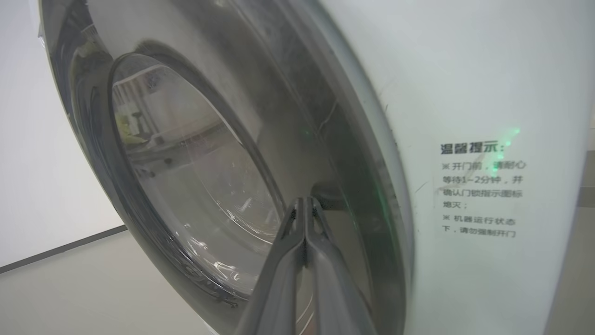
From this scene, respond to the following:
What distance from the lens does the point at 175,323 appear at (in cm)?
62.0

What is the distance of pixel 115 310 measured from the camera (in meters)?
0.72

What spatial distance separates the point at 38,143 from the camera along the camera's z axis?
2.904 ft

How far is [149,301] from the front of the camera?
0.72 m

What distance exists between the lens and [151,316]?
0.67 m
